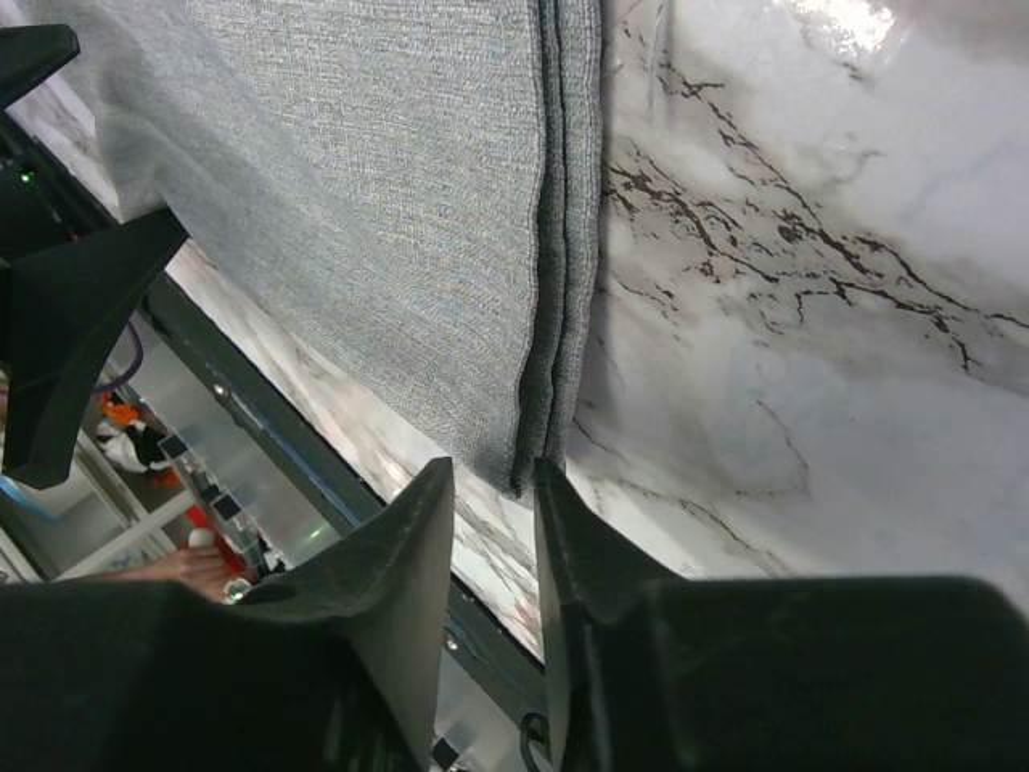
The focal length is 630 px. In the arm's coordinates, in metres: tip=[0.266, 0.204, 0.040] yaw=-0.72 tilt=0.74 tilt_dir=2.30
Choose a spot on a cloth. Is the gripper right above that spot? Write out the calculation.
Cloth: pixel (380, 161)
Spot straight below the gripper: (513, 455)
Error right in the picture ≈ -0.042 m
Error up in the picture ≈ 0.059 m
Picture right, in the arm's axes = (cos(yaw), sin(yaw)) = (cos(-0.72), sin(-0.72)) = (0.752, -0.659)
Picture up, in the arm's axes = (-sin(yaw), cos(yaw)) = (0.659, 0.752)
Move = error right × picture right + error up × picture up = -0.042 × (0.752, -0.659) + 0.059 × (0.659, 0.752) = (0.007, 0.072) m
New position = tip + move = (0.266, 0.204) + (0.007, 0.072) = (0.273, 0.276) m
Length of the move = √(0.007² + 0.072²) = 0.072 m
Lined up (within 0.02 m)? 0.072 ≥ 0.02, so no
